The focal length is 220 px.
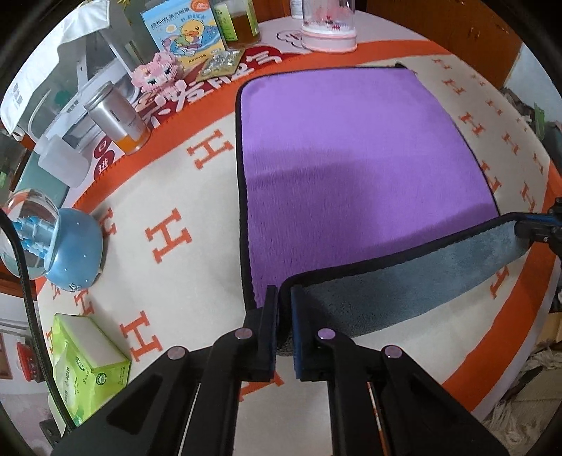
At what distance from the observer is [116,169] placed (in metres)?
0.242

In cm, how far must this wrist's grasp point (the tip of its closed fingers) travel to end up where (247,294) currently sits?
4.5

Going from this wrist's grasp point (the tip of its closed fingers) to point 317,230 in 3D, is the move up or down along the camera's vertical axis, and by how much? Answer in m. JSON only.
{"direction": "up", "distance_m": 0.040}

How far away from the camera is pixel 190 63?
306 mm

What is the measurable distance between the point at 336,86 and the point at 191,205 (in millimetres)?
232

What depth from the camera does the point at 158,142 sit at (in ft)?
0.788

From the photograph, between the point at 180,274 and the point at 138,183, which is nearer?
the point at 180,274

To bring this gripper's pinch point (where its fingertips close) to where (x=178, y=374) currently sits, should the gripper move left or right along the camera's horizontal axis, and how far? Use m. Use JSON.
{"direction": "left", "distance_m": 0.033}

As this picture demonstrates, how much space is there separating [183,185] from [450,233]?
0.274m

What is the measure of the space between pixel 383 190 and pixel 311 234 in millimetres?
80

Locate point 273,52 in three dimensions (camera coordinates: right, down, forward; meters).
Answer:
(-0.010, -0.337, 0.285)

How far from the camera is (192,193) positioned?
0.205m

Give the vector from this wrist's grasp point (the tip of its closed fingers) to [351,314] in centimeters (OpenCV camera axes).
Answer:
(4.4, 1.1, -1.1)

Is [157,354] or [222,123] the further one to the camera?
[222,123]

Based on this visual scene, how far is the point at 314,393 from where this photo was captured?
0.139 metres

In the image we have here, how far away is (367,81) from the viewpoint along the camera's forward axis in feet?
0.731

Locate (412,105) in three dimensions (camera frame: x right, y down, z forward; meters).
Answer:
(0.175, -0.175, 0.205)

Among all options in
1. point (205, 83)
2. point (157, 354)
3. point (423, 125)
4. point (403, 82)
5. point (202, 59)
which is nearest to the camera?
point (157, 354)

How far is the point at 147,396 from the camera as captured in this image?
0.046 meters

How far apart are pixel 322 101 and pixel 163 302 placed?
27.7cm

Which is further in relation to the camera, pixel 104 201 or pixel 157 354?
pixel 104 201

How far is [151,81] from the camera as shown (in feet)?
0.757

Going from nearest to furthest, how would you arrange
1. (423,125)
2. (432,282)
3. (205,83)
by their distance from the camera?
(432,282)
(423,125)
(205,83)

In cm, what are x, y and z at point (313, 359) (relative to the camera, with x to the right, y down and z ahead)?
(1.2, 4.4, 6.8)

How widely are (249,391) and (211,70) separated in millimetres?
448

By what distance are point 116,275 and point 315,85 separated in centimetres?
33.6

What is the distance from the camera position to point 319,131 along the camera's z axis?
0.666 feet
